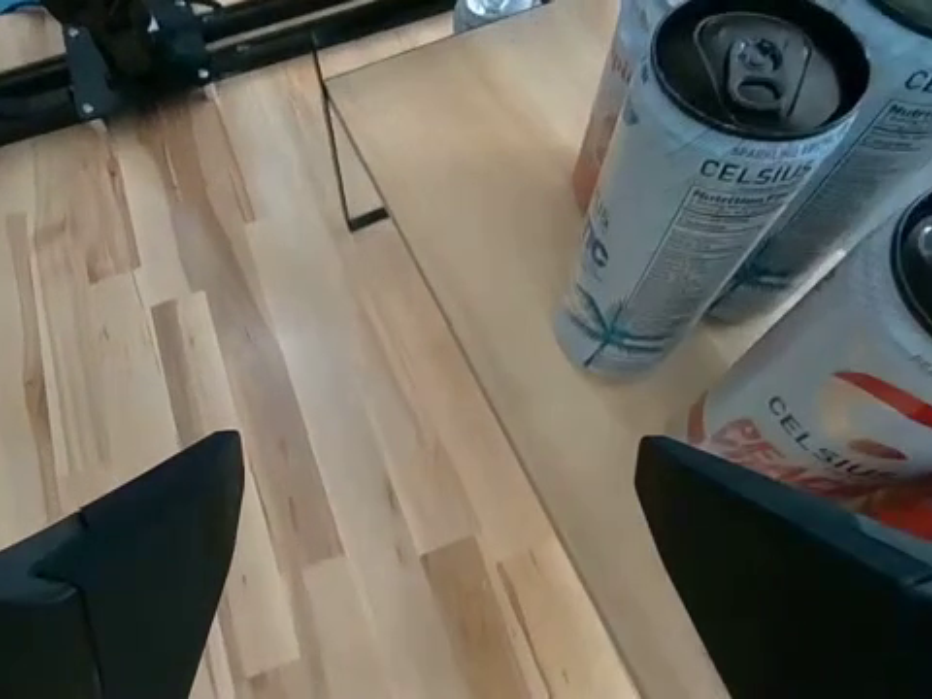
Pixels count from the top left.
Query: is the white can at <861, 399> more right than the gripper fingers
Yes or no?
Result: Yes.
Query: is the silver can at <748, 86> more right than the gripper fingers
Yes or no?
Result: Yes.
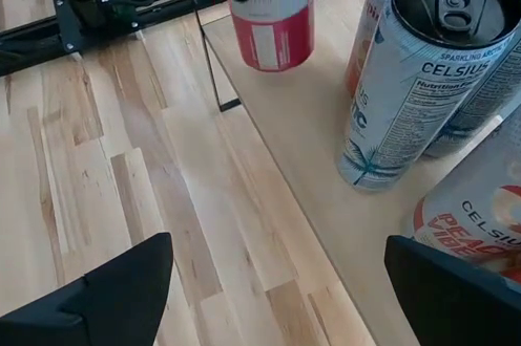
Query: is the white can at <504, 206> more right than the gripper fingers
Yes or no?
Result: Yes.
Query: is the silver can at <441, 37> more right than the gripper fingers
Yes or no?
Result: Yes.
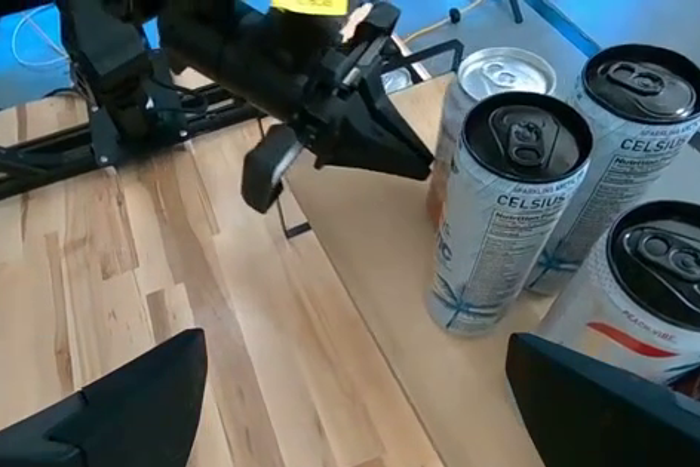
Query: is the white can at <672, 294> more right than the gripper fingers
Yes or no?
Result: Yes.
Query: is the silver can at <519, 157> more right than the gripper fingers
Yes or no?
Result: Yes.
